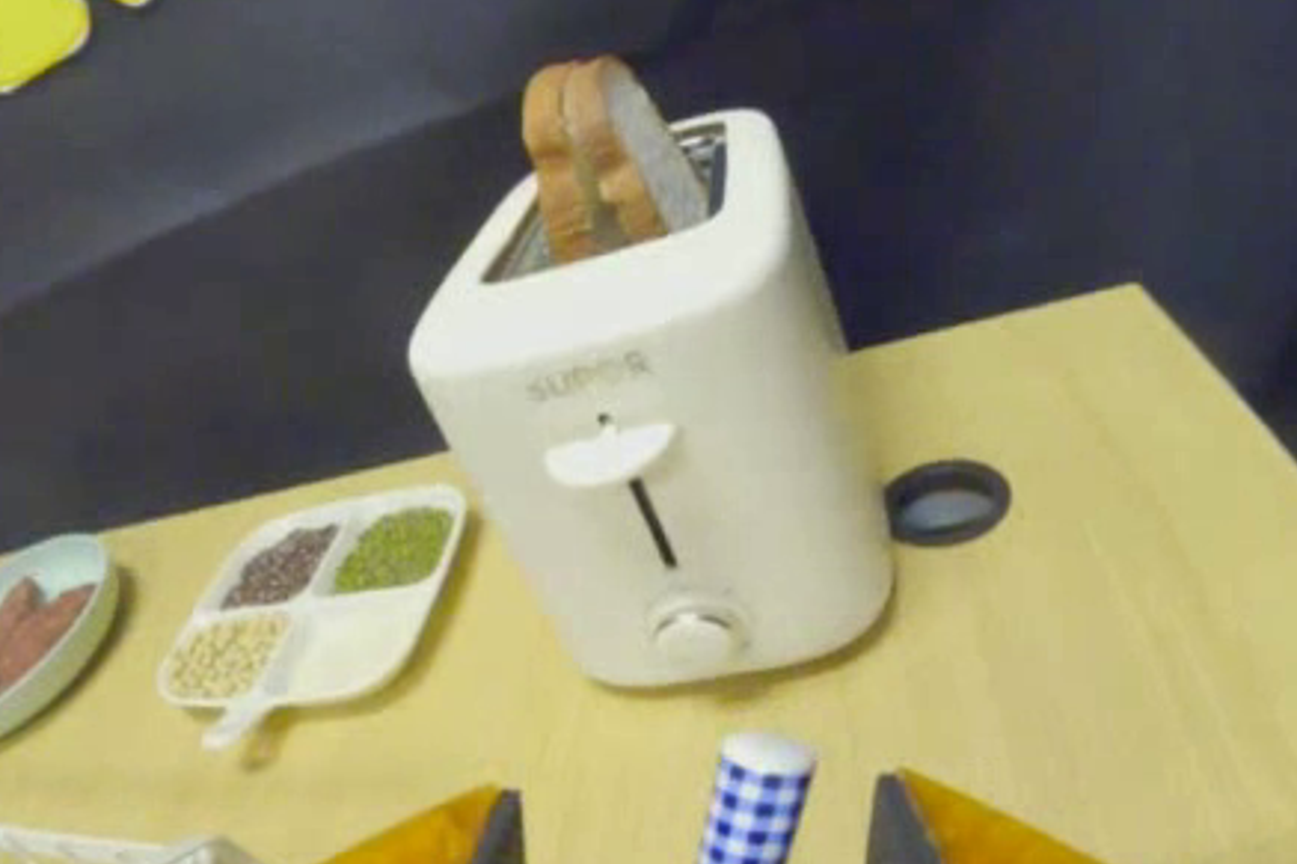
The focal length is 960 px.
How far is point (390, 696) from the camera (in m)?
0.37
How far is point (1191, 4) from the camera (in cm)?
46.8
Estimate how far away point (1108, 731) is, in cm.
25.0
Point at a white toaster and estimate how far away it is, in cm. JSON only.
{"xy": [621, 366], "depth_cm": 25.2}
